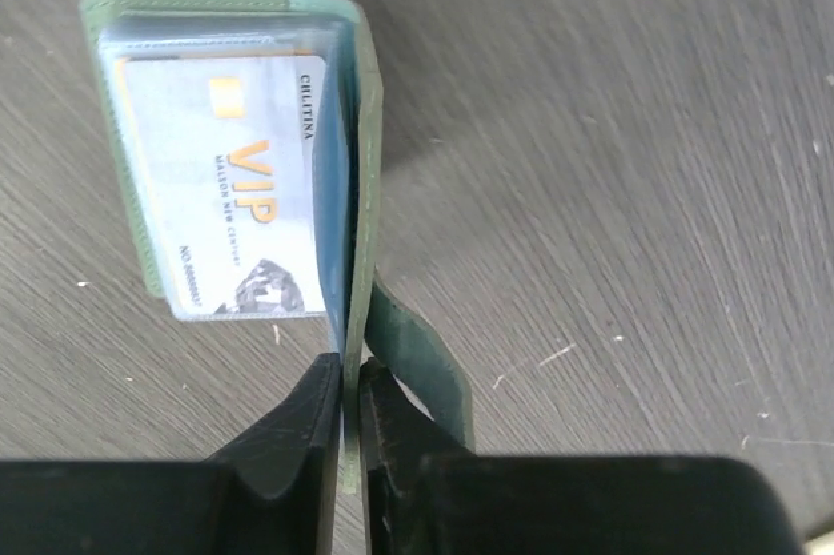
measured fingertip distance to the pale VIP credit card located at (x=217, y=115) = 8 centimeters.
